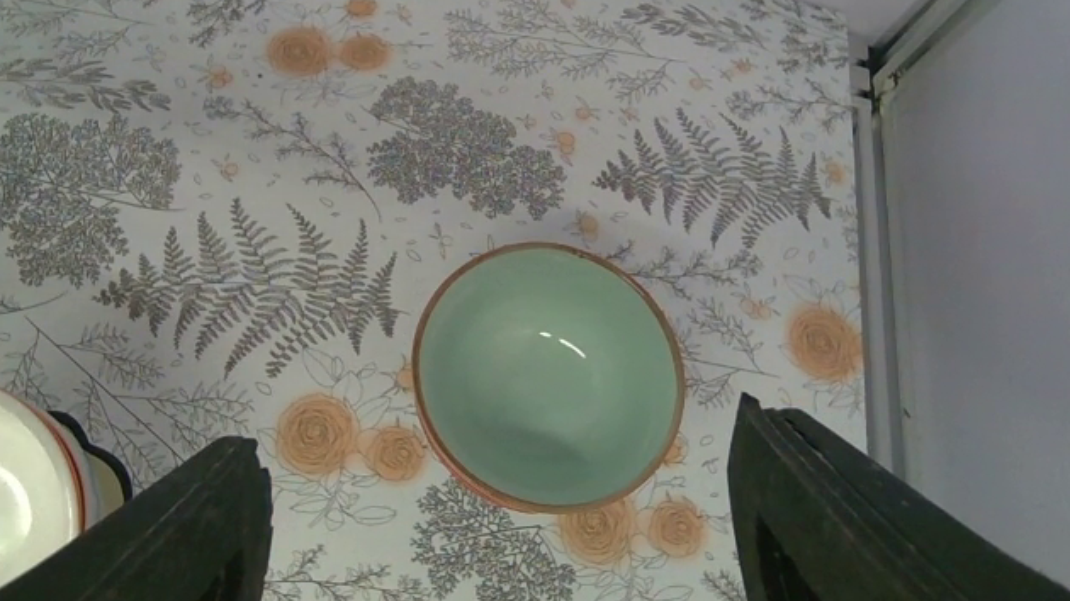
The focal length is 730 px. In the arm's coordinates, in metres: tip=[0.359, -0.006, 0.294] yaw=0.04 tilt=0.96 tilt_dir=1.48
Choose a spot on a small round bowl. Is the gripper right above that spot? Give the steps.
Small round bowl: at (546, 345)
Going straight down, the gripper lands at: (393, 578)
Offset right in the picture ~ 0.066 m
Offset up in the picture ~ 0.103 m
Picture right, in the arm's axes = (cos(yaw), sin(yaw)) = (cos(0.04), sin(0.04)) = (0.999, 0.040)
Picture up, in the arm's axes = (-sin(yaw), cos(yaw)) = (-0.040, 0.999)
Move = offset right * picture right + offset up * picture up = 0.066 * (0.999, 0.040) + 0.103 * (-0.040, 0.999) = (0.062, 0.106) m
New position = tip + move = (0.359, -0.006) + (0.062, 0.106) = (0.421, 0.100) m
Distance to move = sqrt(0.062**2 + 0.106**2) = 0.123 m
Lined up (within 0.02 m)? 0.123 >= 0.02, so no
